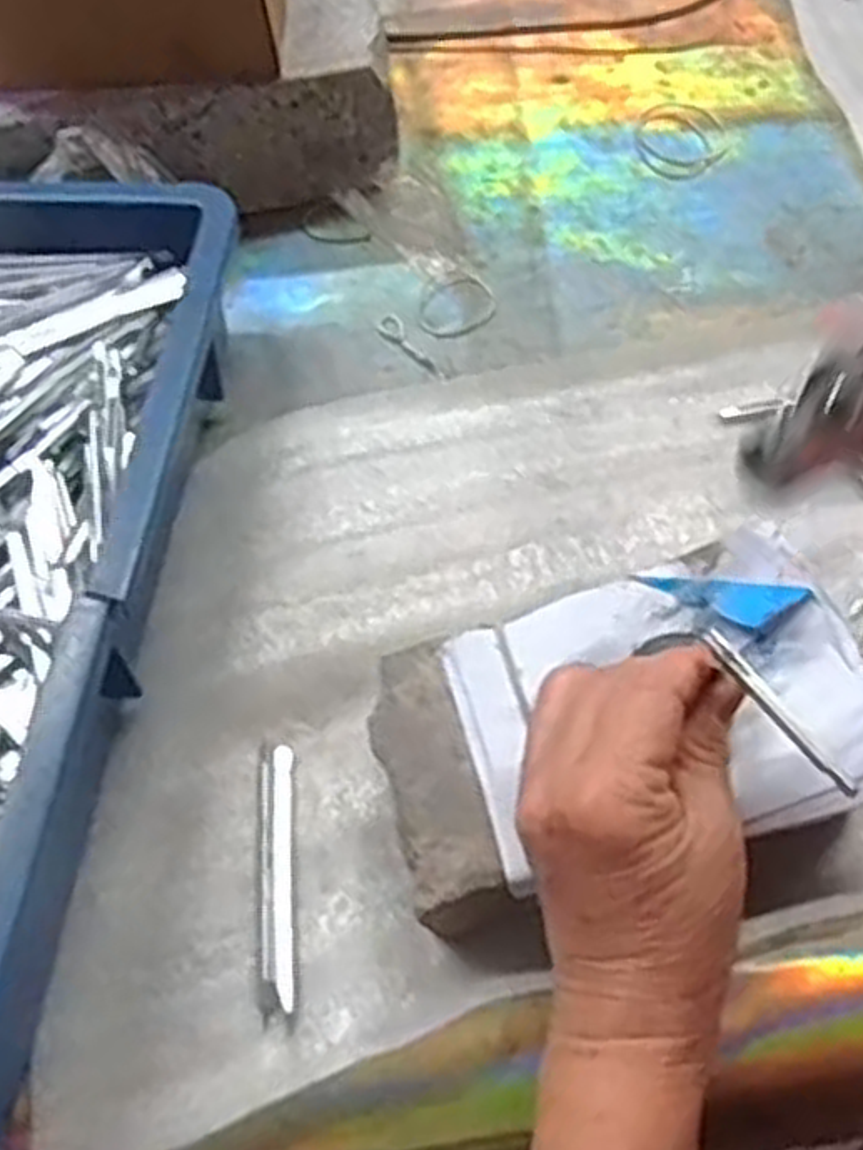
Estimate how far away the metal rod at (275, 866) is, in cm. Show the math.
Endpoints: (273, 746), (278, 1018)
Real size: about 9.4 cm
Size in pixels = sqrt((278 - 273)^2 + (1018 - 746)^2) = 272 px
Focal length: about 1140 px
Depth = focal length * real size / size in pixels = 1140 * 9.4 / 272 = 39.4 cm
